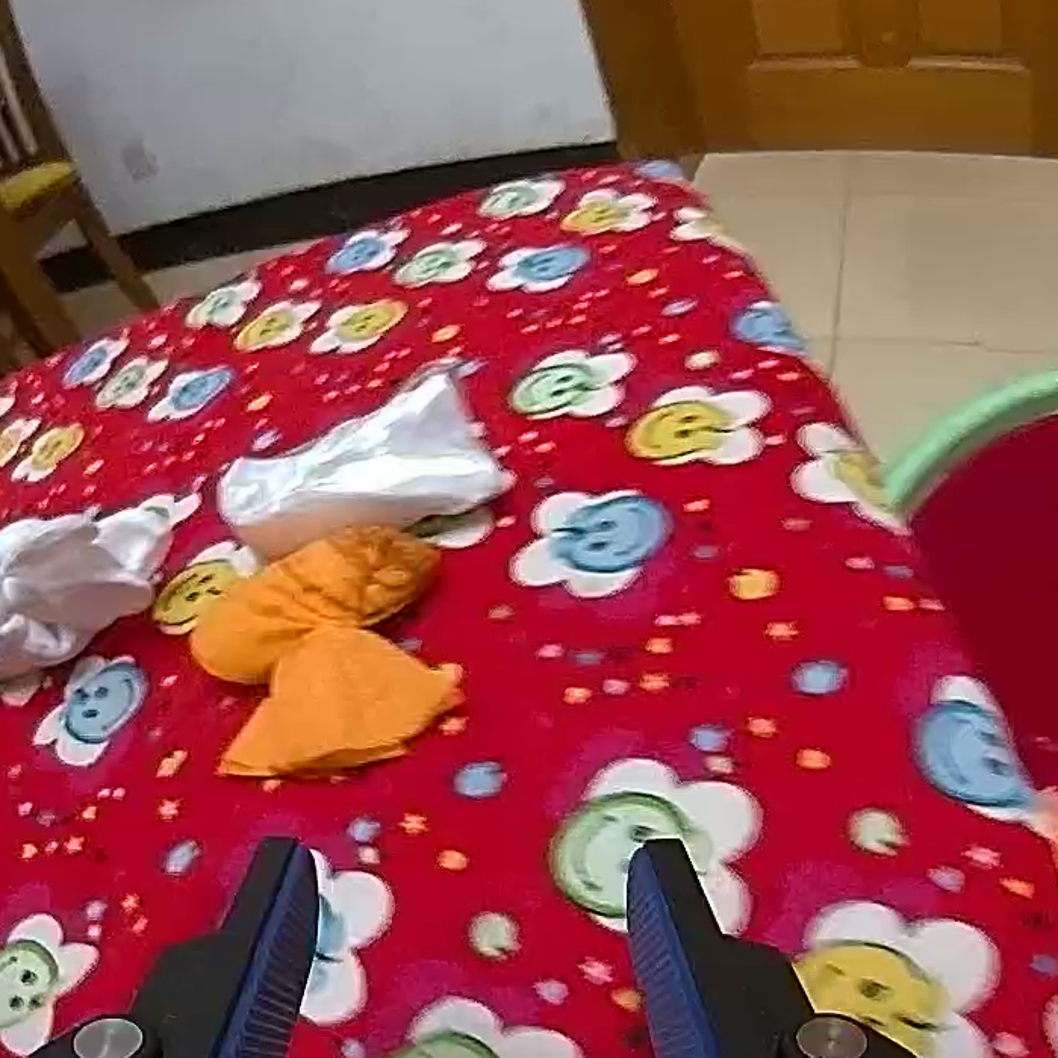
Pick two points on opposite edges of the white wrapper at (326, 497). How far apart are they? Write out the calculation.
Actual span ≈ 6.7 cm
Edges: (241, 539), (473, 426)
Apparent span = √((473 − 241)² + (539 − 426)²) = 258 px
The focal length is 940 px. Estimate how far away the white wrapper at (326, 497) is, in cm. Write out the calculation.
Distance from the camera = focal length × actual span / apparent span = 940 × 6.7 / 258 = 24.4 cm
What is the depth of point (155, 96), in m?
1.72
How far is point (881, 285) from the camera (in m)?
1.23
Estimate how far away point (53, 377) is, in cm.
42.9
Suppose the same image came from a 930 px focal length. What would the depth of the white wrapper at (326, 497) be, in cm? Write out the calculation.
Distance from the camera = focal length × actual span / apparent span = 930 × 6.7 / 258 = 24.2 cm
